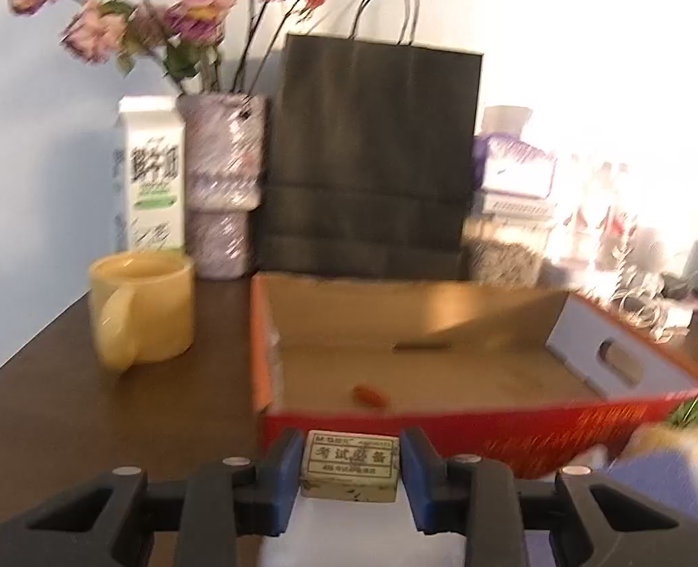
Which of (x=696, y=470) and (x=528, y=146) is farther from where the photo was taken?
(x=528, y=146)

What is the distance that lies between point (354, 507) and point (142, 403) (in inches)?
8.48

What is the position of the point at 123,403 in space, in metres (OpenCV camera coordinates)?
(-0.172, 0.089, 0.347)

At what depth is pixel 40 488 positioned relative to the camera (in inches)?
9.51

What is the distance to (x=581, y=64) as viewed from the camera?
68.3 cm

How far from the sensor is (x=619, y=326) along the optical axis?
0.42 m

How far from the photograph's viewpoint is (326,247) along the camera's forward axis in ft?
2.11

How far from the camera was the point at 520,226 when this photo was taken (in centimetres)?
62.5

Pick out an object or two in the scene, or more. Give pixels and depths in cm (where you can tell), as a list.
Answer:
- yellow mug (143,308): 38.9 cm
- small tan eraser (351,465): 12.8 cm
- milk carton (152,173): 54.8 cm
- open cardboard box (283,378)
- brown table (21,425): 29.5 cm

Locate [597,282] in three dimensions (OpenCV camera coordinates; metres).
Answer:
(0.351, -0.005, 0.648)

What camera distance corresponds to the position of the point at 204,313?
0.54m

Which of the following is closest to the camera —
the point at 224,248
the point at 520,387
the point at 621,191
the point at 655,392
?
the point at 655,392

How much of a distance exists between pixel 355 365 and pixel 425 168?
295 millimetres

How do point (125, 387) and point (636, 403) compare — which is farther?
point (125, 387)

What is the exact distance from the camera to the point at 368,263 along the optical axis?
65.0cm

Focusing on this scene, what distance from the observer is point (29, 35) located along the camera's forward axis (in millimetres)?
630

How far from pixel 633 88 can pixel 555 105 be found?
0.16 metres

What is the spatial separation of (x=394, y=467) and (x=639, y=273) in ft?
2.56
